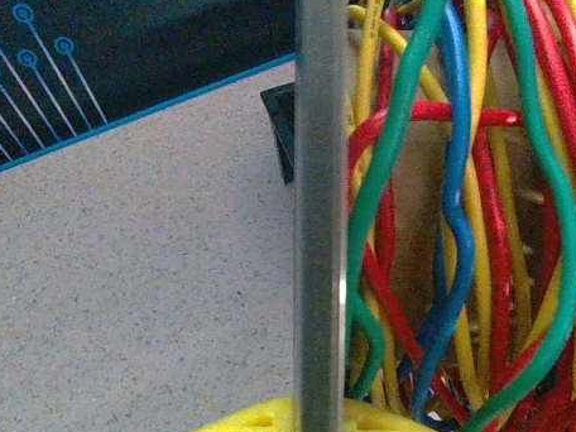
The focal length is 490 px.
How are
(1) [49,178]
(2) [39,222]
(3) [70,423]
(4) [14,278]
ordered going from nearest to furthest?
(3) [70,423]
(4) [14,278]
(2) [39,222]
(1) [49,178]

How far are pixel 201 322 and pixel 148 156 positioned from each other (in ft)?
0.694

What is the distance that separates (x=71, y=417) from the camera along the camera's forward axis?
1.122ft

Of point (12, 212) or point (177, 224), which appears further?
point (12, 212)

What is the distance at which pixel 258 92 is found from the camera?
55.3cm

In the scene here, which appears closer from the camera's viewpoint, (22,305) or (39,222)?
(22,305)

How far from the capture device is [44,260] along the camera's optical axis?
44.1cm

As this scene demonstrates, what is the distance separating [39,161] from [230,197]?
0.228 m

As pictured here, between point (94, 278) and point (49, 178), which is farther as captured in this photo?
point (49, 178)

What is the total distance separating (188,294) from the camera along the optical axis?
1.293 ft

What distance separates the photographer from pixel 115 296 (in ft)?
1.327

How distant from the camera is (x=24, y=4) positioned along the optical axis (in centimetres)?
47.2

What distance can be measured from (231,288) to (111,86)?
29.6 centimetres

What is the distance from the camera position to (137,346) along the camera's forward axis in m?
0.371

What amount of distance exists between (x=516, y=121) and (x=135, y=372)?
0.330m

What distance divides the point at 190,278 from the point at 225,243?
0.043 metres

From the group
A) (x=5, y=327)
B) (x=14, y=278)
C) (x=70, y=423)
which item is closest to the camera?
(x=70, y=423)

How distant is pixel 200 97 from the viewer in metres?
0.564

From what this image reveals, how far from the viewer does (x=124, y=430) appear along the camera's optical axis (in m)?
0.330

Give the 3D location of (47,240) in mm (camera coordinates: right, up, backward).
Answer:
(-220, -23, -457)

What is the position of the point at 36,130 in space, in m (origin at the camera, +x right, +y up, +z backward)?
(-0.274, 0.092, -0.551)

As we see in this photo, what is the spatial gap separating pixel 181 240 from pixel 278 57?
11.48 inches

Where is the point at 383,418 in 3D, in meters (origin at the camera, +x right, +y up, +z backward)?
(0.016, -0.033, -0.078)
